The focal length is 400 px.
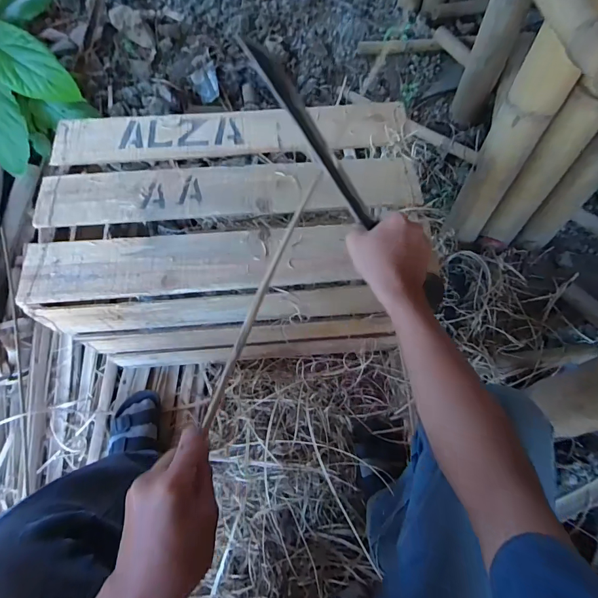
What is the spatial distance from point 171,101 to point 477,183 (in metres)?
0.93

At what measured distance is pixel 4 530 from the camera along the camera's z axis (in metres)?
0.36

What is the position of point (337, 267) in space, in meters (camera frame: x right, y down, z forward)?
(0.053, -0.043, 0.543)

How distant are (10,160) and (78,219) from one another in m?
0.51

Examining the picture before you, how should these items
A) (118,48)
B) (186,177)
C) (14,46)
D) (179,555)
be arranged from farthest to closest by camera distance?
(118,48)
(14,46)
(186,177)
(179,555)

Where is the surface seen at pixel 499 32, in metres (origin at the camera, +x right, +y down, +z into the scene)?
(0.480, -0.638, 0.949)

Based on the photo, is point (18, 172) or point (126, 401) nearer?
point (126, 401)

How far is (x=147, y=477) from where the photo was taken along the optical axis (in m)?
0.32

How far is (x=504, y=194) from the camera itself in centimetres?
82.8

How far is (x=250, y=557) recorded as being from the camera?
0.70 meters

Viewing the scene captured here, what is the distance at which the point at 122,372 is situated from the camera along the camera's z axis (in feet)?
2.84

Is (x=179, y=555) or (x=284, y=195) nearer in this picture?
(x=179, y=555)

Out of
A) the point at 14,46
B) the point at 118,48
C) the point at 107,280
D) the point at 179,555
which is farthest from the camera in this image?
the point at 118,48

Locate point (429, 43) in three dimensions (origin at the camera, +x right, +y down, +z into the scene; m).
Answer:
(0.413, -0.806, 1.251)

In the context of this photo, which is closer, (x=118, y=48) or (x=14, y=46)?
(x=14, y=46)

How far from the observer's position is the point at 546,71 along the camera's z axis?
0.58m

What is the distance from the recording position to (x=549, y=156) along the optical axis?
2.349 feet

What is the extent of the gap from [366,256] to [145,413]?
0.57 m

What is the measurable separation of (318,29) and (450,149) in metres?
0.65

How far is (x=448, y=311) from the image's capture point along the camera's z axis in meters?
0.80

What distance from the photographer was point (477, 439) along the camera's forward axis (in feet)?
1.20

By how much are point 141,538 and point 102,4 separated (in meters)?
1.61

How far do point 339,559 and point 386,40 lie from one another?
55.41 inches
